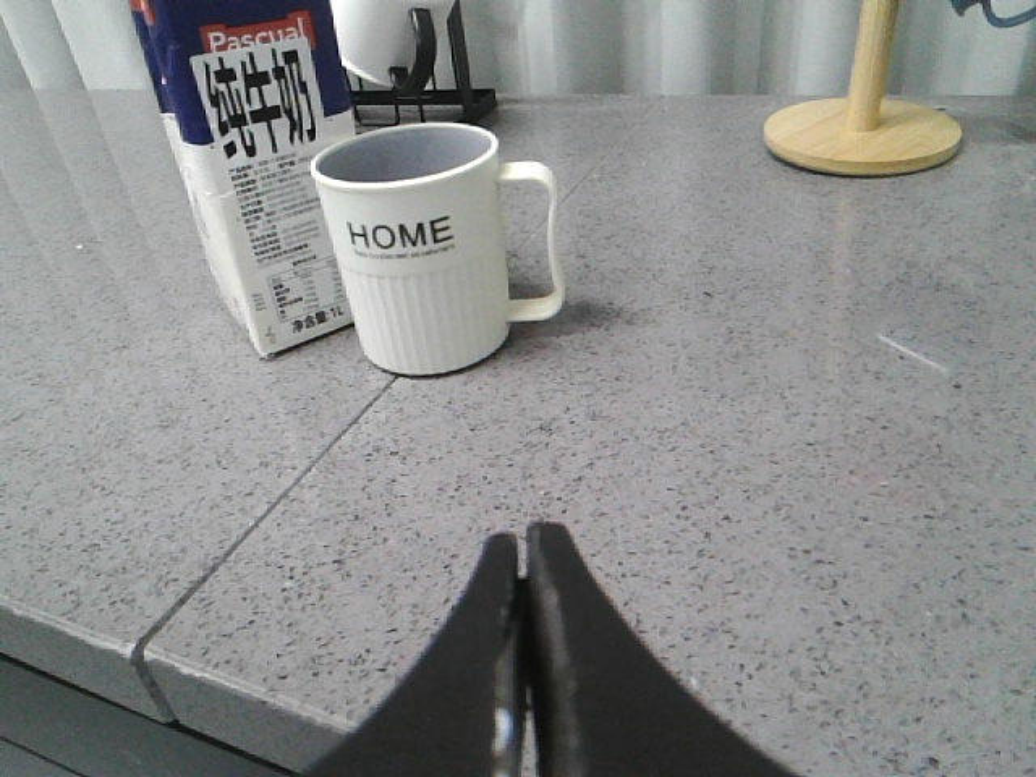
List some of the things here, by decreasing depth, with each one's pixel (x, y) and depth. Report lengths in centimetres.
1. black metal rack: [418, 89], 60.7 cm
2. white mug: [374, 38], 59.8 cm
3. wooden stand: [865, 133], 55.0 cm
4. blue and white carton: [248, 93], 35.0 cm
5. white mug: [413, 214], 32.8 cm

